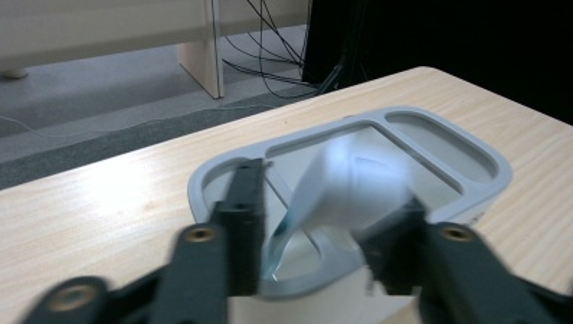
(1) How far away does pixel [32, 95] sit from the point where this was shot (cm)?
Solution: Close to 170.8 centimeters.
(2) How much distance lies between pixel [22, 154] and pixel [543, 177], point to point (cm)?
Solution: Just about 174.1 centimeters.
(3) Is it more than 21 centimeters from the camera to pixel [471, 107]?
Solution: Yep
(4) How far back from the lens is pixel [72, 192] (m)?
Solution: It's roughly 0.276 meters from the lens.
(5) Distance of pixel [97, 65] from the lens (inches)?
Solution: The depth is 80.6 inches.
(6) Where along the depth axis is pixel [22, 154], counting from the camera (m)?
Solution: About 1.336 meters from the camera.
